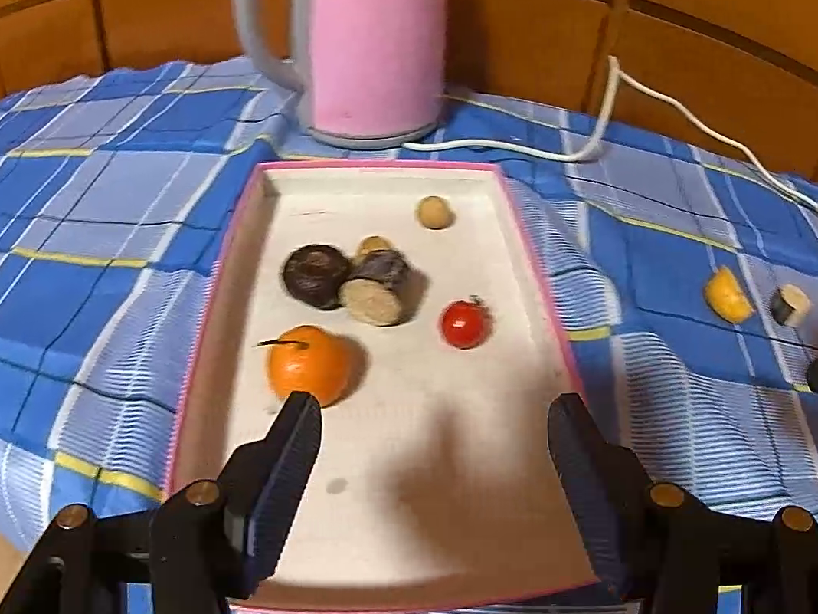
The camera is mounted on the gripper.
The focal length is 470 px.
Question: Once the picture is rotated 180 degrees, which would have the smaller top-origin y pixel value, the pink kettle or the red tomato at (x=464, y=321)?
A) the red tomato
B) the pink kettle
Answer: A) the red tomato

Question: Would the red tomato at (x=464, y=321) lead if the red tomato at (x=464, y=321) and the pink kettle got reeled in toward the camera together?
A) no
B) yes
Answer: B) yes

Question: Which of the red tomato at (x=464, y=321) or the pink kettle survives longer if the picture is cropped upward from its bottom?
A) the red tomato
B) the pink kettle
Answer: B) the pink kettle

